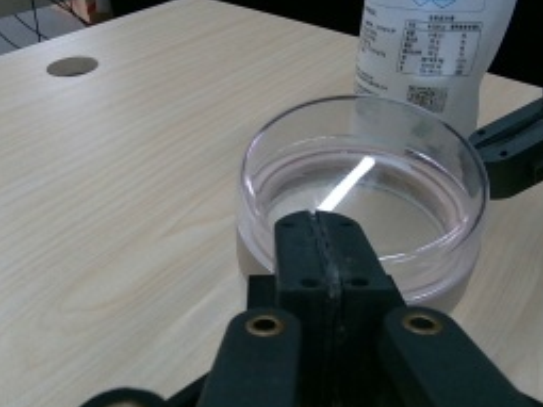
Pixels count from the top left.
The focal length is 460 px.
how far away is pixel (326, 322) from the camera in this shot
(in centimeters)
8.1

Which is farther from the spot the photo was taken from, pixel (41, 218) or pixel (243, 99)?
pixel (243, 99)

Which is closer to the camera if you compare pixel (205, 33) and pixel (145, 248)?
pixel (145, 248)

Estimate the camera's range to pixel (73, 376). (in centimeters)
20.6

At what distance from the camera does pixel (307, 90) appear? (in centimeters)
42.7

